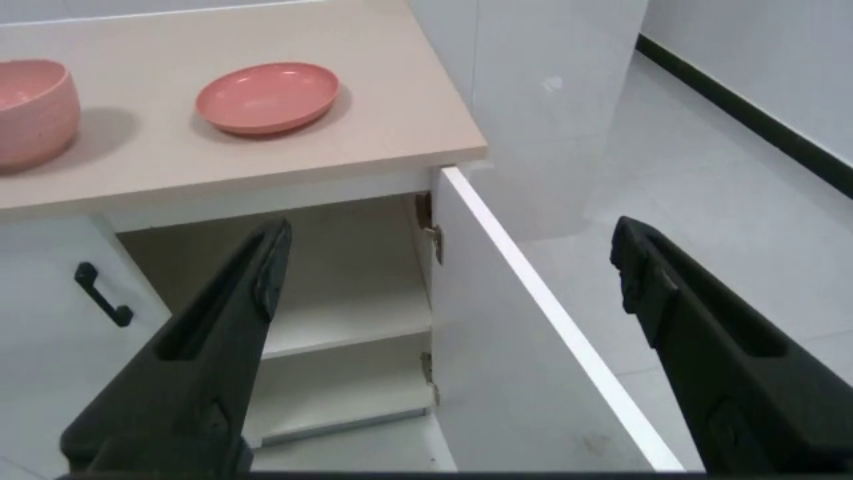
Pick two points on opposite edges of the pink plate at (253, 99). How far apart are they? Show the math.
True span ≈ 16.5 cm
Endpoints: (196, 107), (337, 89)
Apparent span = √((337 − 196)² + (107 − 89)²) = 142 px
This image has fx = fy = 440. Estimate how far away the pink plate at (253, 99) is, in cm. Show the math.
Distance from the camera = focal length × true span / apparent span = 440 × 16.5 / 142 = 51.1 cm
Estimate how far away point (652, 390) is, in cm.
102.2
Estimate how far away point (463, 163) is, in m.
0.469
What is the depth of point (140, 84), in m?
0.582
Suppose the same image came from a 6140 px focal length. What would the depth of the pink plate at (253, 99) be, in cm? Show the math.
Distance from the camera = focal length × true span / apparent span = 6140 × 16.5 / 142 = 713.5 cm
